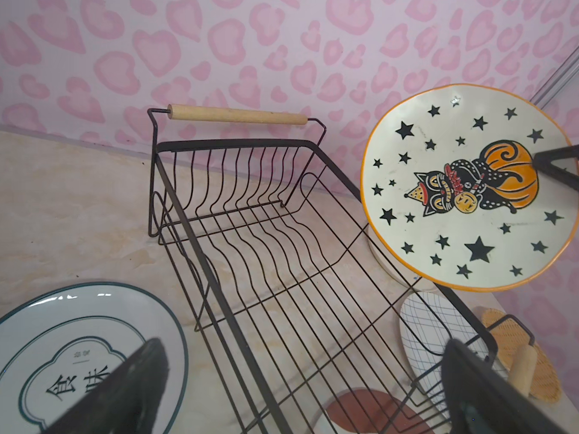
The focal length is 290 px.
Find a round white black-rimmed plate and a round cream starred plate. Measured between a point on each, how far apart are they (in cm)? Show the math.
Round white black-rimmed plate: pixel (48, 352), depth: about 30.5 cm
Round cream starred plate: pixel (472, 219), depth: about 31.7 cm
Offset in the image plane: about 47.8 cm
Depth offset = 31.7 - 30.5 = 1.2 cm
Distance = sqrt(offset in the image plane^2 + depth offset^2) = sqrt(47.8^2 + 1.2^2) = 47.8 cm
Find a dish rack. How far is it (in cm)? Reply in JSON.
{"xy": [258, 222], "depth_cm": 56.9}
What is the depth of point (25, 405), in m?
0.272
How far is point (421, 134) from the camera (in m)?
0.350
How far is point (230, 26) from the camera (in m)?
0.499
